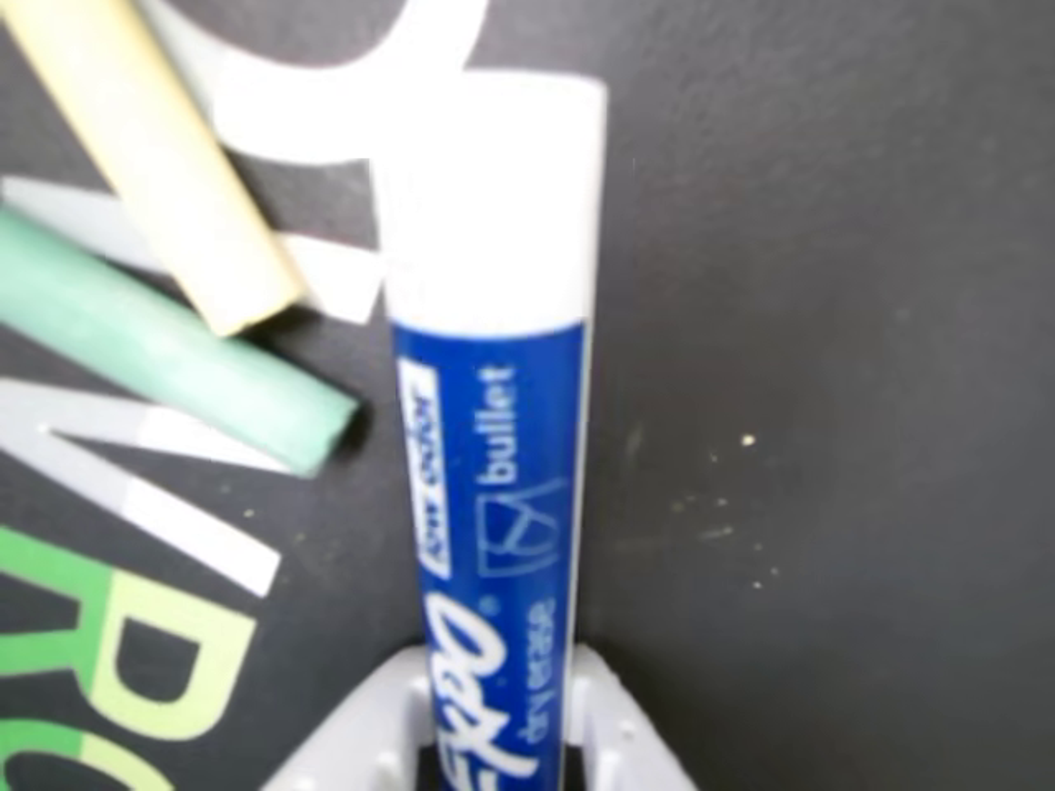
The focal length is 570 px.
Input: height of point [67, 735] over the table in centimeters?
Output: ~0 centimeters
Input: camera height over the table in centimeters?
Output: ~6 centimeters
